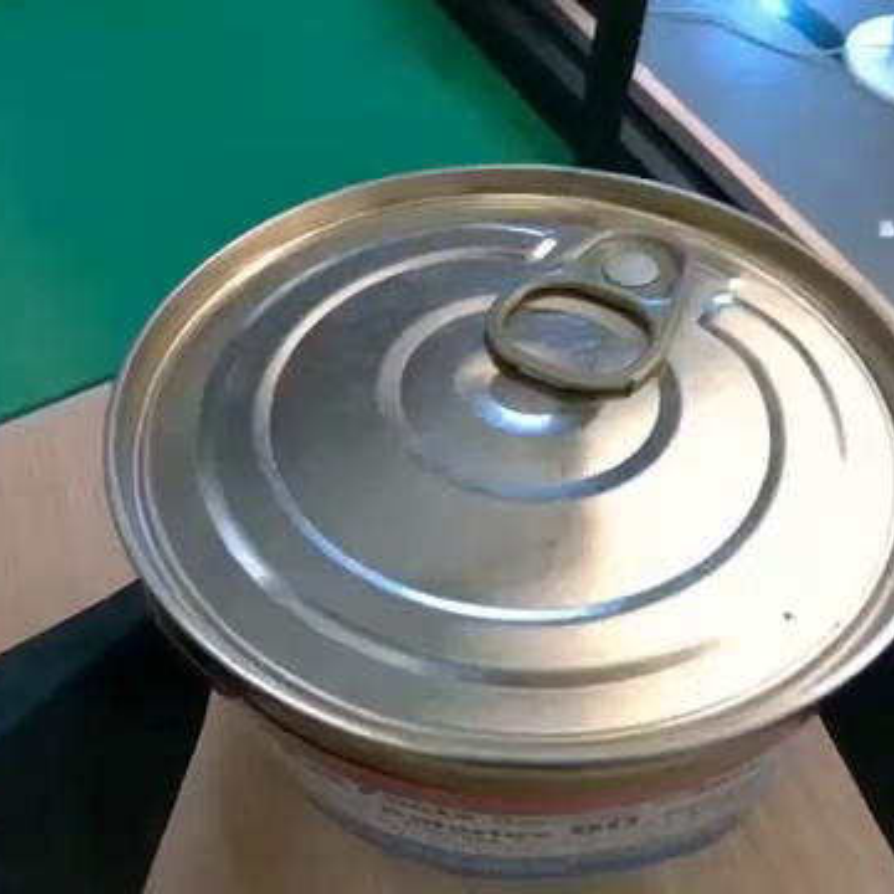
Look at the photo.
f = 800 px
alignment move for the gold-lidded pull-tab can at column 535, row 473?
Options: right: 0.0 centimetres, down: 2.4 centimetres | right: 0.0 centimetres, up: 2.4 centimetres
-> right: 0.0 centimetres, up: 2.4 centimetres
